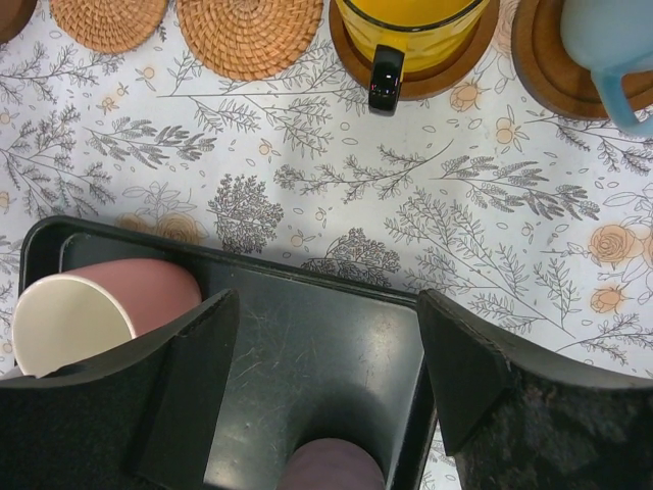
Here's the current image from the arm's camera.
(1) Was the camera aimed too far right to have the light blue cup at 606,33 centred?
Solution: no
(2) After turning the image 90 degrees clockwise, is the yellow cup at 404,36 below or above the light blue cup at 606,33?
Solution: above
